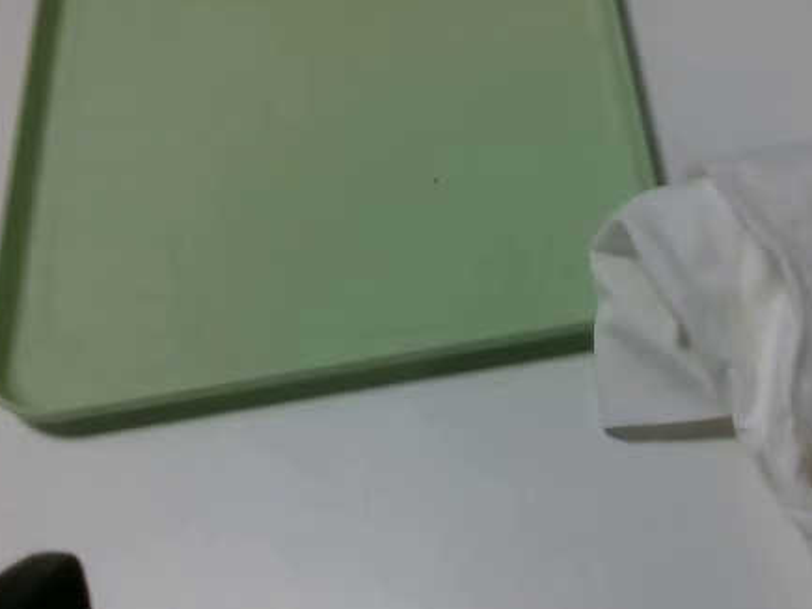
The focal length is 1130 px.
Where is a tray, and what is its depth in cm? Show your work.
Location: (324, 136)
Edges: (13, 162), (658, 162)
Size in pixels = 658 - 13 = 645 px
Physical size ≈ 22.7 cm
Depth = focal length · physical size / size in pixels = 1130 · 22.7 / 645 = 39.8 cm
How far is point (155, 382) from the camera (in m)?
0.354
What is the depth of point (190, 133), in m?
0.414
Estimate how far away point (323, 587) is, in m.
0.319
